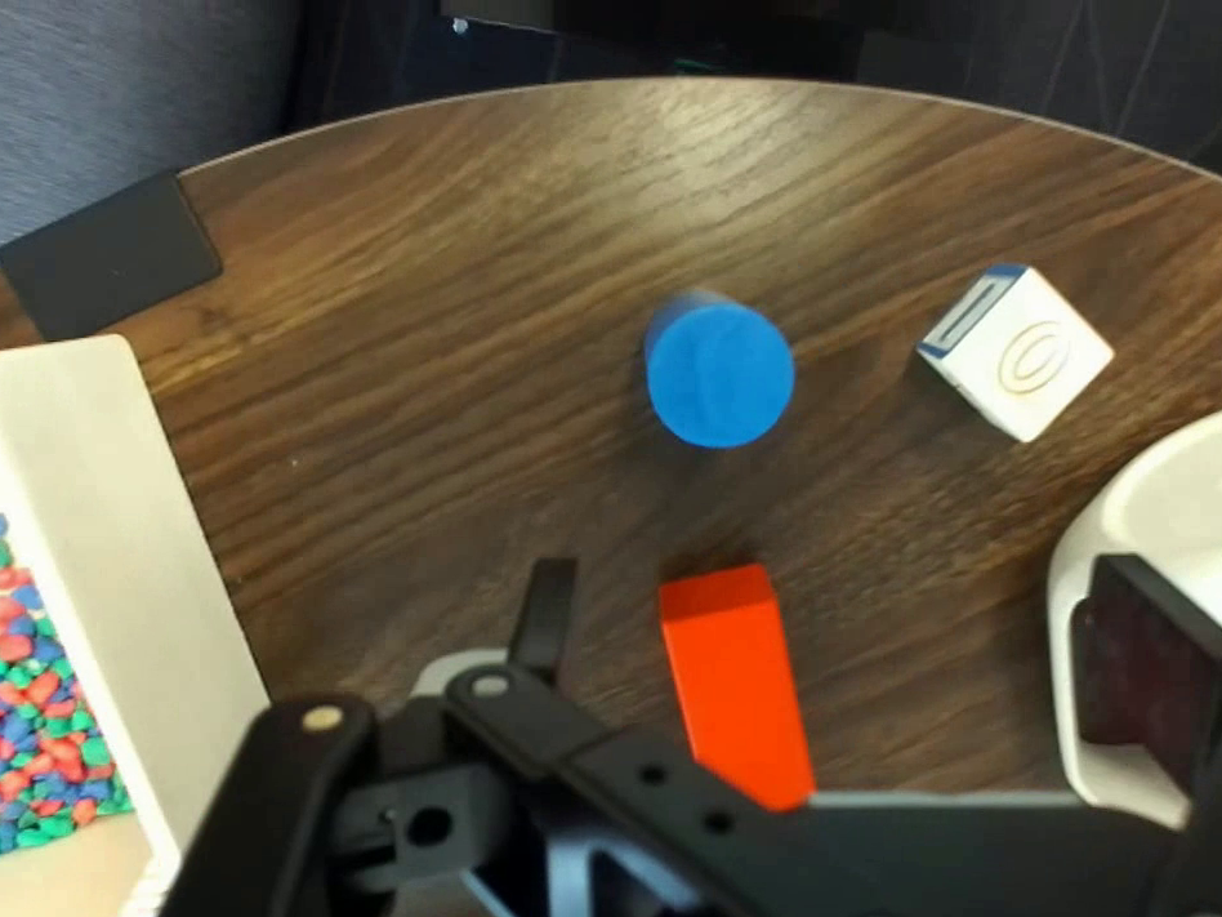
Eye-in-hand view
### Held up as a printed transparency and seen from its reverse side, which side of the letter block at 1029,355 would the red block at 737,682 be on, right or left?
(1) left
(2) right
(2)

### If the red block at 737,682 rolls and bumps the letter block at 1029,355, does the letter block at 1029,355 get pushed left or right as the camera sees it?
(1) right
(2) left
(1)

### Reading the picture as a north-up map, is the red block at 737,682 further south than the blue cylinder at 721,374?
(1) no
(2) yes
(2)

